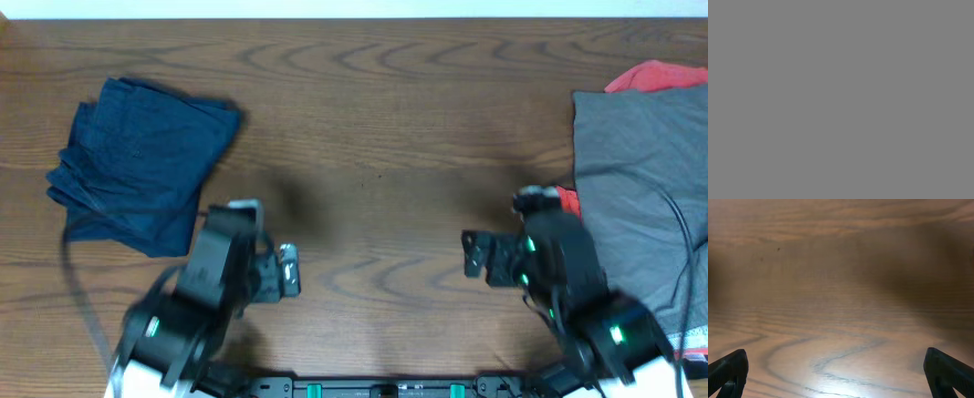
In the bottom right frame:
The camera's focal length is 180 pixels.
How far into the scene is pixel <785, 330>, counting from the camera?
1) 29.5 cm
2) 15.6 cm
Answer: 1) 29.5 cm
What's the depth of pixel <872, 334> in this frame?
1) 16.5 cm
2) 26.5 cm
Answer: 2) 26.5 cm
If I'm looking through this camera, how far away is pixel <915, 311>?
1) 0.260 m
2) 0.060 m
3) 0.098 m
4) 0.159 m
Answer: 1) 0.260 m
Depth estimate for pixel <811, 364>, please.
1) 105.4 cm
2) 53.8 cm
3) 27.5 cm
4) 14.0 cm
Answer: 3) 27.5 cm
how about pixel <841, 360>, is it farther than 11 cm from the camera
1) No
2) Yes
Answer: 2) Yes
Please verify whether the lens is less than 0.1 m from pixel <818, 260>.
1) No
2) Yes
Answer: 1) No
